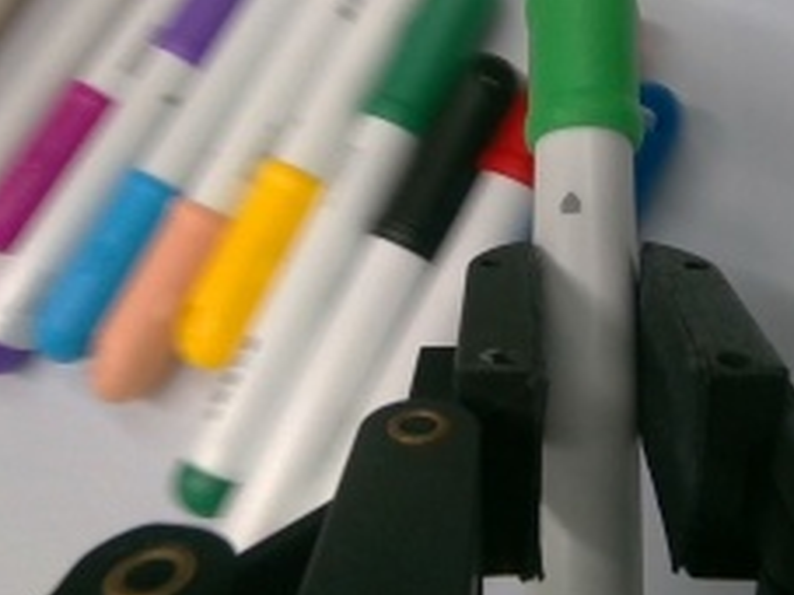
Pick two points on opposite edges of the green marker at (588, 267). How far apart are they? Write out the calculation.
Real size ~ 1.2 cm
Endpoints: (545, 268), (639, 267)
Apparent size = sqrt((639 - 545)**2 + (268 - 267)**2) = 94 px
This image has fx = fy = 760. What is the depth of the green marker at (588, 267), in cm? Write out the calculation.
Depth = focal length * real size / apparent size = 760 * 1.2 / 94 = 9.7 cm
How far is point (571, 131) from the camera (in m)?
0.103
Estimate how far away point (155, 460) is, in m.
0.174
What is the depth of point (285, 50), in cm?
18.5
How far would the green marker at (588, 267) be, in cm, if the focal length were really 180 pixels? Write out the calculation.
Depth = focal length * real size / apparent size = 180 * 1.2 / 94 = 2.3 cm
